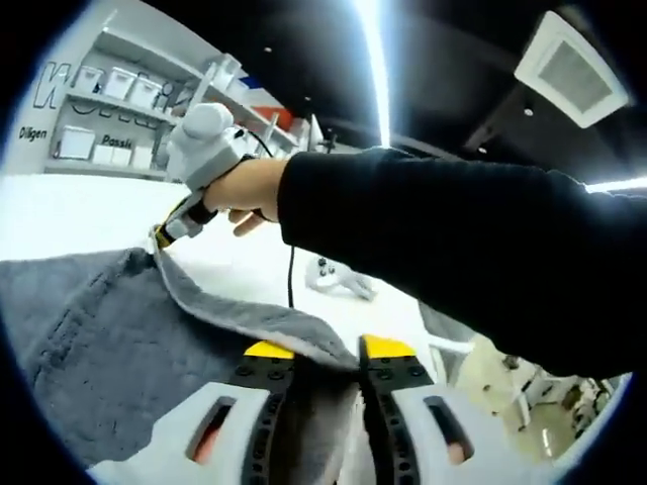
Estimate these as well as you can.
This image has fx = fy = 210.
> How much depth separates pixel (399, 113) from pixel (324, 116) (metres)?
1.0 m
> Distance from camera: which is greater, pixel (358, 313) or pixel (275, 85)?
pixel (275, 85)
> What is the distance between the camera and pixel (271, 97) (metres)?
3.5 m
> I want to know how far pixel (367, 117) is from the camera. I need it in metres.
3.7 m
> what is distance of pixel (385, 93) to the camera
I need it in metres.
2.3 m
